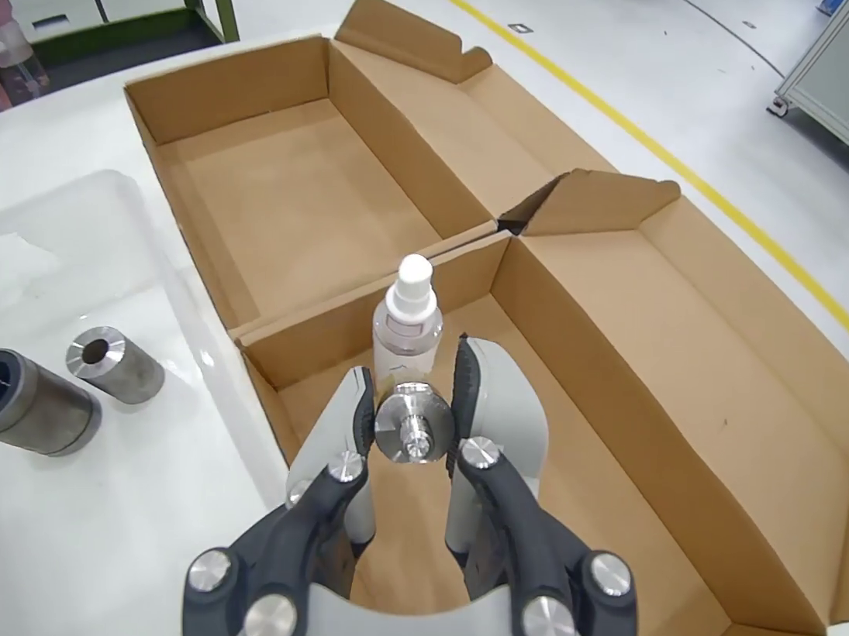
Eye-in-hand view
Input: Looking at the picture, what's the actual width of the small silver metal cylinder at (106, 359)?
a: 3.8 centimetres
b: 2.0 centimetres
Output: a
Input: i need the depth for the small silver metal cylinder at (106, 359)
a: 23.3 centimetres
b: 32.9 centimetres
Output: a
